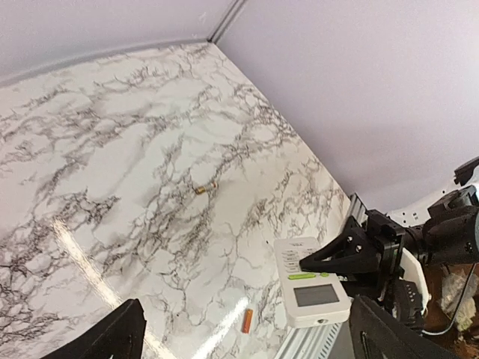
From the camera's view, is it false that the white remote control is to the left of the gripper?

Yes

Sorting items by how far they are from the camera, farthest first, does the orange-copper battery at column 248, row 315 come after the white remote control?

No

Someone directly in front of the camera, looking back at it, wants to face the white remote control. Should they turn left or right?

Left

